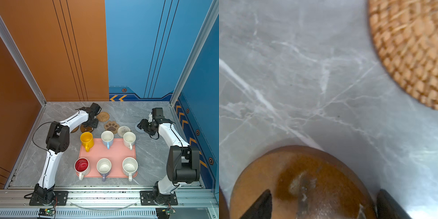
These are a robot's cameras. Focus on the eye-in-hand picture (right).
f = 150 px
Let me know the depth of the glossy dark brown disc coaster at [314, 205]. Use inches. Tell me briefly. It's 3.6 inches away.
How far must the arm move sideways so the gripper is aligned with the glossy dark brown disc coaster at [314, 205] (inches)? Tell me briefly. It comes to 0.2 inches left.
